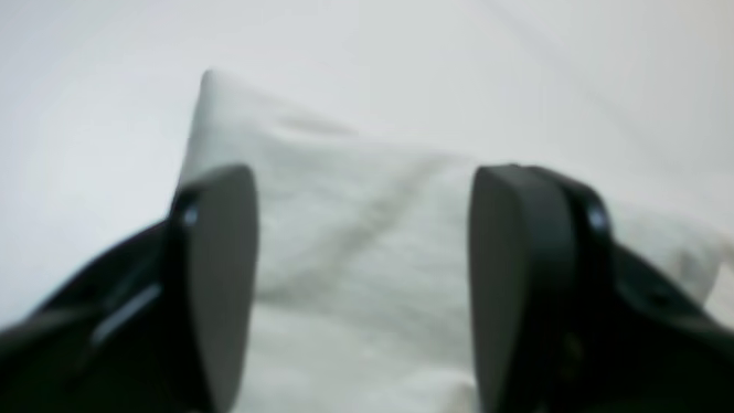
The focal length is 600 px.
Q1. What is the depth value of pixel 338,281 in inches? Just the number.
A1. 7.6

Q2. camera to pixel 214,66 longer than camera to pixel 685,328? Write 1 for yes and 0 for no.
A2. 1

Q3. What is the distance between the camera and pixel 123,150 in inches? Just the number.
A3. 7.9

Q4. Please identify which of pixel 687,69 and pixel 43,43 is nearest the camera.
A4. pixel 43,43

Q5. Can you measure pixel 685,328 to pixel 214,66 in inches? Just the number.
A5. 8.1

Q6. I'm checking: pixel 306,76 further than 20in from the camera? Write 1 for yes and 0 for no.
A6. 0

